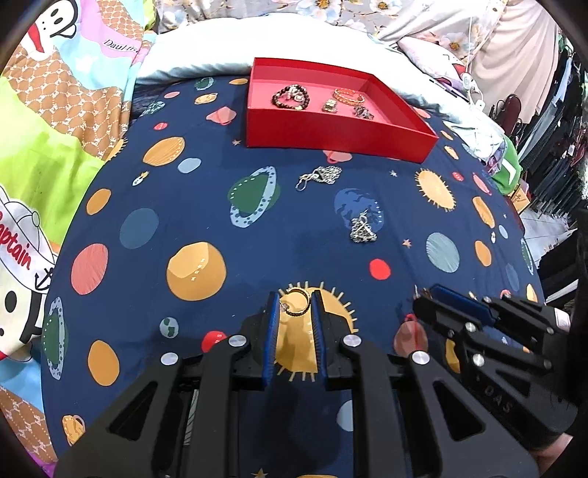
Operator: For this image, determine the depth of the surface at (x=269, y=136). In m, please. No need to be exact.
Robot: Around 0.22 meters.
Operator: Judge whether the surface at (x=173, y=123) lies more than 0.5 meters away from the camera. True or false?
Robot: false
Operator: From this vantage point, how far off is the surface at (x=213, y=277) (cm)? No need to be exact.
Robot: I'd say 15 centimeters.
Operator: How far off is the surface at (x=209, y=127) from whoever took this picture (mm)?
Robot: Somewhere near 246 millimeters.
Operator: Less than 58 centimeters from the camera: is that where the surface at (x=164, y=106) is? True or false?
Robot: true
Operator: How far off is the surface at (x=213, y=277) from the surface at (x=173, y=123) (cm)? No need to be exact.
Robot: Roughly 23 centimeters in a straight line.
